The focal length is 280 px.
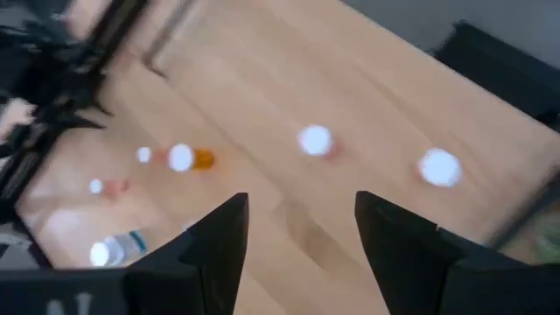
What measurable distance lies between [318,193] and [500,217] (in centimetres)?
22.3

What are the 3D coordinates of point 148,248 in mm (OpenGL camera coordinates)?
(-241, -168, -525)

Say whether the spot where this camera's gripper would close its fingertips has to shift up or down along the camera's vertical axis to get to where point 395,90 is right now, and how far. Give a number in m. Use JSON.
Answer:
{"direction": "up", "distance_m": 0.114}

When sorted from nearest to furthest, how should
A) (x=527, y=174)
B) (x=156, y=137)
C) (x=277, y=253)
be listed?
(x=527, y=174), (x=277, y=253), (x=156, y=137)

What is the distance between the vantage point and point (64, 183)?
0.627m

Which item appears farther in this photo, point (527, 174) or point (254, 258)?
point (254, 258)

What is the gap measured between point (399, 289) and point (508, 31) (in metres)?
0.832

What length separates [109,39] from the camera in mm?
591

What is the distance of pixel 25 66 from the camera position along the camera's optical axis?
40.6 centimetres

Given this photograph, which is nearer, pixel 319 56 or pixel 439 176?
pixel 439 176

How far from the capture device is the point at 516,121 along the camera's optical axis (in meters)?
0.345

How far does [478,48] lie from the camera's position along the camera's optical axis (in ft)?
2.209

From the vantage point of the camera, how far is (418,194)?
1.226 ft

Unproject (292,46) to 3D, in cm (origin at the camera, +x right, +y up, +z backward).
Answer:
(2.4, 18.3, -46.9)

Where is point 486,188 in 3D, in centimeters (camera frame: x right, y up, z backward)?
(25.6, -3.8, -34.7)

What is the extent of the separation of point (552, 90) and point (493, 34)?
7.00 inches

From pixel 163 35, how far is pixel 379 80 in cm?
42.6

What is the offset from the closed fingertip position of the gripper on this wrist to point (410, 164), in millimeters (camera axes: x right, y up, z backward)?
(168, 9, -273)

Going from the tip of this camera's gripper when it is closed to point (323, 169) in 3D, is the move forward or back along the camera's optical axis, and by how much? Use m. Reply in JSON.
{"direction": "forward", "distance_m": 0.315}

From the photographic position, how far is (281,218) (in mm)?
438

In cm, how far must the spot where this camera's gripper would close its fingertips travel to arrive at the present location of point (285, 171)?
33.7

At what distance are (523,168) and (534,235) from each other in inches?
3.07

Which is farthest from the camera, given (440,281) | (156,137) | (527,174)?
(156,137)

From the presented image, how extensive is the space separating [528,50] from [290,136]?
61.8 centimetres

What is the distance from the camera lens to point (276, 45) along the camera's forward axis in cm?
48.0

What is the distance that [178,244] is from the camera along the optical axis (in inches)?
2.62
